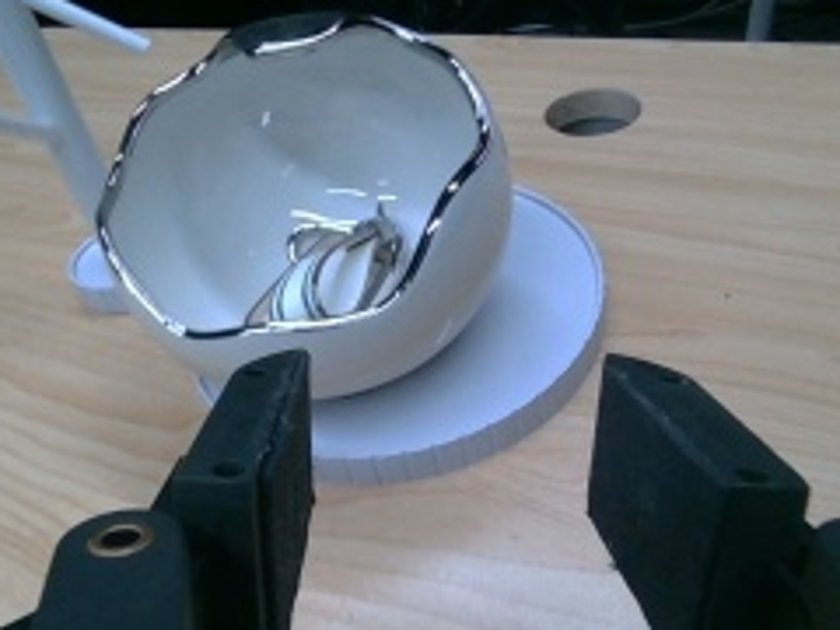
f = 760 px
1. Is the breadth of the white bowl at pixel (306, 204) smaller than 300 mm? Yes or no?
Yes
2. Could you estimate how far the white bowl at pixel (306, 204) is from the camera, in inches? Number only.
12.2
